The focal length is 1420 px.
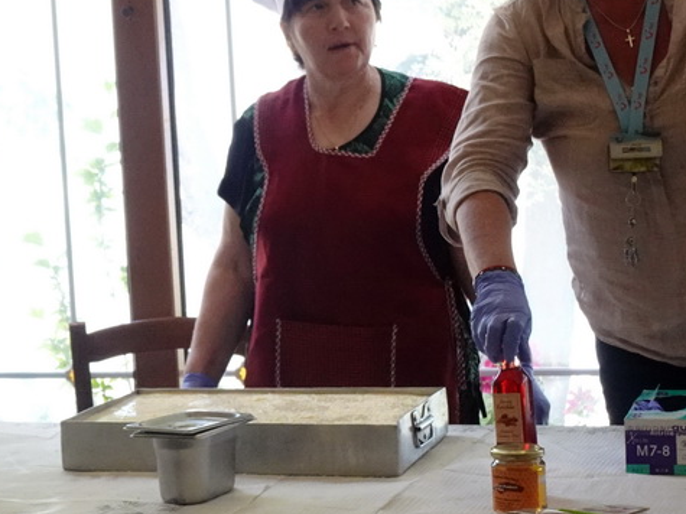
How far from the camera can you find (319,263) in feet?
7.09

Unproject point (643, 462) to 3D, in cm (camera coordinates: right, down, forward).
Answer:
(32, 22, 156)

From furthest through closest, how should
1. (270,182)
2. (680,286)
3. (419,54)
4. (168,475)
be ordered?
1. (419,54)
2. (270,182)
3. (680,286)
4. (168,475)

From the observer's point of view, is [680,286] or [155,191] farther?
[155,191]

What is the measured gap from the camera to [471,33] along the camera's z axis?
2.91 meters

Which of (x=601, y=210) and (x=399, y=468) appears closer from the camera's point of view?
(x=399, y=468)

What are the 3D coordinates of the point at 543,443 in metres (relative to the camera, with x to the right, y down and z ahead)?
(0.23, 0.22, 1.72)

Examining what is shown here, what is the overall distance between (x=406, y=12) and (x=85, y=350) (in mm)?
1012

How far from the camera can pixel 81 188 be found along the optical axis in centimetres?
311

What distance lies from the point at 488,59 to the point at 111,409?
2.20 ft

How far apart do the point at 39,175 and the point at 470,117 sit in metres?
1.50

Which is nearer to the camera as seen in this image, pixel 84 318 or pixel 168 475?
pixel 168 475

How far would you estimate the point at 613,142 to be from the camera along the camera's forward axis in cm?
180

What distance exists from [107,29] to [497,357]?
1723 millimetres

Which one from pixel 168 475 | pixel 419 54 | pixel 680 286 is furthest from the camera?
pixel 419 54

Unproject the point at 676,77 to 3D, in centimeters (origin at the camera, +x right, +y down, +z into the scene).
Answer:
(41, -22, 181)

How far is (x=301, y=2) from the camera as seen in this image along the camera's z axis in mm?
2224

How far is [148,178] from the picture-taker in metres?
3.02

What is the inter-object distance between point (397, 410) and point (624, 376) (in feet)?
1.33

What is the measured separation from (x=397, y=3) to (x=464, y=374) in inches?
40.3

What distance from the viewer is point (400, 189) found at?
2.15m

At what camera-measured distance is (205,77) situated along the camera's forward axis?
3037 mm

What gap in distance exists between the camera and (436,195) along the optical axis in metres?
2.17
